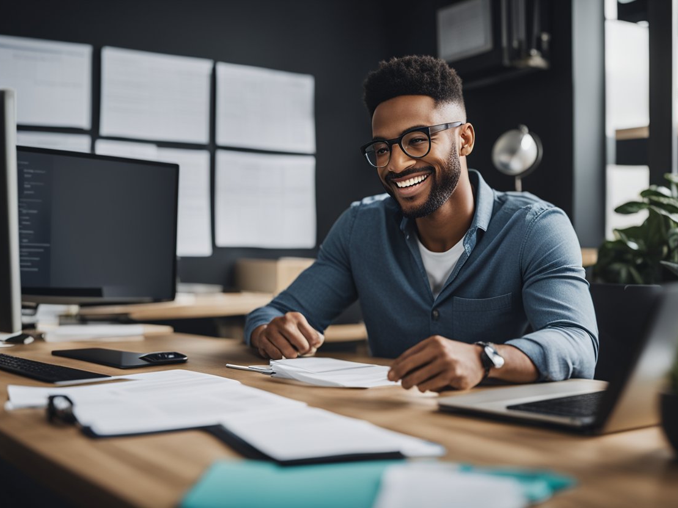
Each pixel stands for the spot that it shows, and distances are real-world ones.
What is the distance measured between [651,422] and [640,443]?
67 mm

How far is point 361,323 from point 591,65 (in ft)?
4.98

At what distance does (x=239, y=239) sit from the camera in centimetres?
315

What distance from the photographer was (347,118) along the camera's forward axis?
3.51 metres

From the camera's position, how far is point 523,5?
2.73 m

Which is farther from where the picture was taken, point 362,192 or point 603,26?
point 362,192

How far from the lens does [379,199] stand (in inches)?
69.9

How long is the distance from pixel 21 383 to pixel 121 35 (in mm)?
2210

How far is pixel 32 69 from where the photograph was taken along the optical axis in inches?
105

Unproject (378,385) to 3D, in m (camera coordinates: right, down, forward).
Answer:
(0.06, 0.20, 1.02)

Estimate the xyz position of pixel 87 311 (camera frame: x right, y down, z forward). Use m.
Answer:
(-0.86, 0.20, 2.29)

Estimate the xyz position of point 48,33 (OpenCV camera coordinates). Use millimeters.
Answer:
(-1184, -898, 2723)

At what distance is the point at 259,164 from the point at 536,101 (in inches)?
51.4

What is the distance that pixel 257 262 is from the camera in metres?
2.94

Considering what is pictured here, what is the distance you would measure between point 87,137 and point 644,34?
7.85ft

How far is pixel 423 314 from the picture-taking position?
1507 millimetres

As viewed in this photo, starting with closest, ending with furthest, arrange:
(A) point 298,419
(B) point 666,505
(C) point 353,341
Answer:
(B) point 666,505 < (A) point 298,419 < (C) point 353,341

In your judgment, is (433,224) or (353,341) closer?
(433,224)

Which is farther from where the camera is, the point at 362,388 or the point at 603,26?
the point at 603,26

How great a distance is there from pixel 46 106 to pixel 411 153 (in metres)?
1.83

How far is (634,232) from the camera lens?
6.49 ft

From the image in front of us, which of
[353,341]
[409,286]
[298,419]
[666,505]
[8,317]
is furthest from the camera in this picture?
[353,341]

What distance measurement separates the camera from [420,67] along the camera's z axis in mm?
1573
